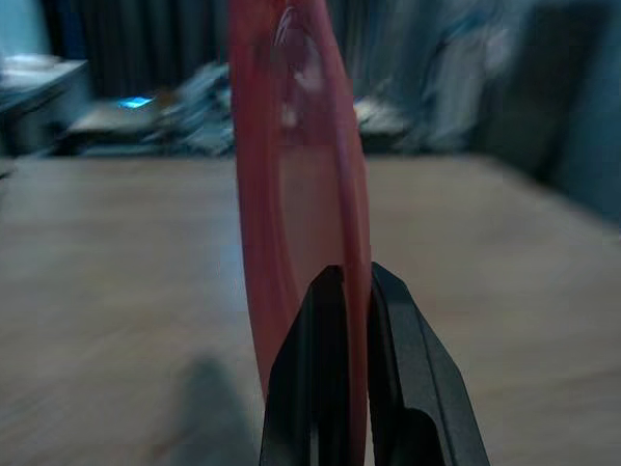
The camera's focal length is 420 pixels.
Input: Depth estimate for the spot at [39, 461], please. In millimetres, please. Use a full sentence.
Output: Looking through the camera, the spot at [39, 461] is about 225 millimetres away.
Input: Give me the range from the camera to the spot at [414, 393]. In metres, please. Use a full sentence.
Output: The camera sees the spot at [414, 393] at a depth of 0.067 metres.
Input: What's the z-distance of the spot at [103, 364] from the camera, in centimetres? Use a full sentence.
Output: The distance from the camera to the spot at [103, 364] is 28.7 centimetres.
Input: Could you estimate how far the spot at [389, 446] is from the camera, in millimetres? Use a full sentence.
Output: The spot at [389, 446] has a depth from the camera of 70 millimetres.
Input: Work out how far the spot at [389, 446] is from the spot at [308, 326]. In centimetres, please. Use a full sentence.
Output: The spot at [389, 446] and the spot at [308, 326] are 2.3 centimetres apart.
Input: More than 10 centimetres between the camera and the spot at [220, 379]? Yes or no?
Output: Yes.
